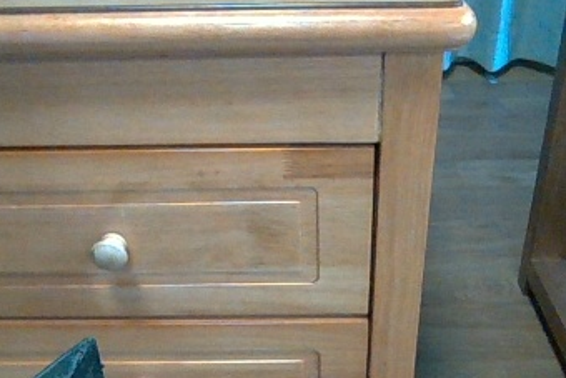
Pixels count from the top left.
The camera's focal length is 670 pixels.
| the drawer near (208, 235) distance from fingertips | 0.381 meters |
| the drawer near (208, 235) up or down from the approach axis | down |
